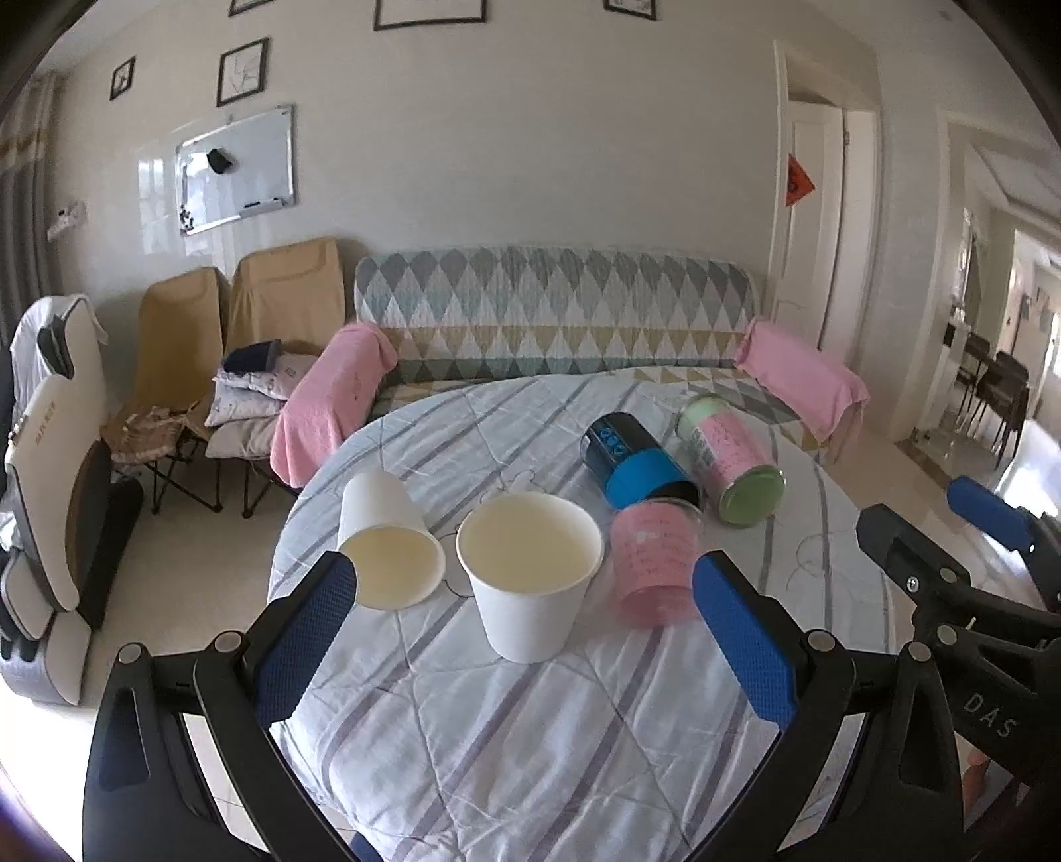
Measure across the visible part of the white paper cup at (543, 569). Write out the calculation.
Actual size ≈ 6.5 cm
Opposite edges: (474, 595), (604, 547)
Size in pixels = √((604 - 474)² + (595 - 547)²) = 139 px
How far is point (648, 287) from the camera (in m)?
1.36
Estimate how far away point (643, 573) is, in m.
0.22
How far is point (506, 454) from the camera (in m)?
0.40
